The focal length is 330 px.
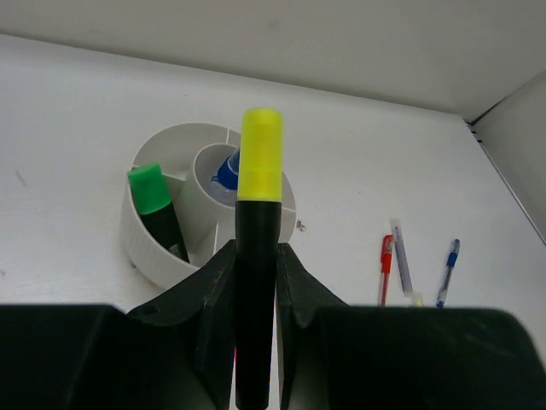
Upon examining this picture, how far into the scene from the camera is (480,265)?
0.562m

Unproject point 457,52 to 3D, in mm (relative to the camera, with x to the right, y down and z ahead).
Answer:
(363, -303, 634)

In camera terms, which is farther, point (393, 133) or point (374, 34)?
point (393, 133)

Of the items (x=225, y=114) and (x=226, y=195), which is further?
(x=225, y=114)

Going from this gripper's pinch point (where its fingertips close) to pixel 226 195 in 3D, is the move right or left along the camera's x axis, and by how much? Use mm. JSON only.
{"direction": "left", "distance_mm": 28}

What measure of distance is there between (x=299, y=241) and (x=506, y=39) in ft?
1.988

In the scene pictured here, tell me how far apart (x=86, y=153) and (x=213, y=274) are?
0.314 m

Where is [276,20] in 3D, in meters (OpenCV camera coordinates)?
(0.011, -0.264, 0.460)

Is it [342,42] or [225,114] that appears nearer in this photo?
[225,114]

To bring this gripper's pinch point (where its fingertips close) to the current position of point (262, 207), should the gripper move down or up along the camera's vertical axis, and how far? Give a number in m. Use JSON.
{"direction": "up", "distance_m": 0.018}

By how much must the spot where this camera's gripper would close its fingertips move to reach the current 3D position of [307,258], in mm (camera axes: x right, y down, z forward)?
(52, 42, 260)

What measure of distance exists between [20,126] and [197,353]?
377 mm

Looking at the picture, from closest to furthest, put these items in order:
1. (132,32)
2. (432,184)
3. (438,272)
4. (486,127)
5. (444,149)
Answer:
(132,32) → (438,272) → (432,184) → (444,149) → (486,127)

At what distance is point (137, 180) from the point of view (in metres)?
0.247

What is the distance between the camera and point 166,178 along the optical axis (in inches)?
10.55

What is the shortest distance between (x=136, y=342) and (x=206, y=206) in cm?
21.6

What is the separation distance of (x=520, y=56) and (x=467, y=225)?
409 mm

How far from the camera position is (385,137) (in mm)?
627

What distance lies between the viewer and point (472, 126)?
0.911 metres

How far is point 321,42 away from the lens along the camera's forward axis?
517mm

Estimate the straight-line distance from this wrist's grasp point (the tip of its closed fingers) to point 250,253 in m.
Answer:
0.033

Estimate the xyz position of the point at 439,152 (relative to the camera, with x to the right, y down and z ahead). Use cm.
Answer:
(35.8, -12.1, 69.4)

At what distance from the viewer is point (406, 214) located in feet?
1.765

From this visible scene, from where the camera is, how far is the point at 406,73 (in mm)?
648

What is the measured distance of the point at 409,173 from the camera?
1.977 feet

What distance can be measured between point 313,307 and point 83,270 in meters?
0.281

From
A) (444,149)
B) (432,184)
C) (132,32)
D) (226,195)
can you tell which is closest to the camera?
(226,195)
